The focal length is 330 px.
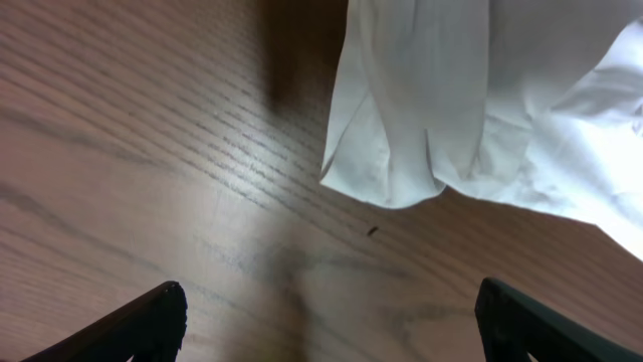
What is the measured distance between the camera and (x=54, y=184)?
16.9 centimetres

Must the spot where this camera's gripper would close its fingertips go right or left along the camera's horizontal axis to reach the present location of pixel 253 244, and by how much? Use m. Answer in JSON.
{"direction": "left", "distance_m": 0.039}

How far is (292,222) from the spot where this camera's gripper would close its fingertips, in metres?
0.087

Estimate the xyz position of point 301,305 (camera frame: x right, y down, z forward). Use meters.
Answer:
(-0.014, 0.078, 0.206)

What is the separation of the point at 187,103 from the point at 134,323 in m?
0.107

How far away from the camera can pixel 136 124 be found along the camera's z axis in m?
0.156

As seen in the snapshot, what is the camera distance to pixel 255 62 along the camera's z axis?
0.144 m

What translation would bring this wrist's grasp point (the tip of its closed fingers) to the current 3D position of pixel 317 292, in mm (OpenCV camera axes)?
(-3, 34, 105)

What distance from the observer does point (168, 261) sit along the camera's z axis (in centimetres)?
19.1

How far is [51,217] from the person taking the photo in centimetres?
17.8

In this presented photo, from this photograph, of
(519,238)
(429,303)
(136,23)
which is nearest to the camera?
(136,23)

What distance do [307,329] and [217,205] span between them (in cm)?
10.4

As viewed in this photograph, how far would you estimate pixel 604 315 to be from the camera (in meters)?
0.210

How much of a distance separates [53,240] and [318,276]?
15.4 centimetres

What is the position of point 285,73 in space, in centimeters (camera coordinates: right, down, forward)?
(-1.7, -4.8, 14.7)

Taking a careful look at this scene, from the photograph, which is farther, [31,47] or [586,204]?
[586,204]

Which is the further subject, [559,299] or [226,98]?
[559,299]

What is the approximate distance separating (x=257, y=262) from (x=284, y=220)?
0.034m

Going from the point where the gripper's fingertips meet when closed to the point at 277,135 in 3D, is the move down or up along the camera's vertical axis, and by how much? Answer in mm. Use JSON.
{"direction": "up", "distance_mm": 56}

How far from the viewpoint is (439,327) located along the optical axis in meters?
0.214

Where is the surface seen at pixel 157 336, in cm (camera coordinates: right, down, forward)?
(-4.2, 3.9, 8.2)

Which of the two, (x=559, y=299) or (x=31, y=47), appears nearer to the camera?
(x=31, y=47)

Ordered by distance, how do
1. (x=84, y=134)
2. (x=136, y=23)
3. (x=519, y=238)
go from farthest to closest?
(x=519, y=238) > (x=84, y=134) > (x=136, y=23)

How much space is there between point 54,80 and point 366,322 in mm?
214

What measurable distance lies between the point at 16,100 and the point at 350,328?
219 mm

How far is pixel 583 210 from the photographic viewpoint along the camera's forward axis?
171mm

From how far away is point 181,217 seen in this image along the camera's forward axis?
0.584ft
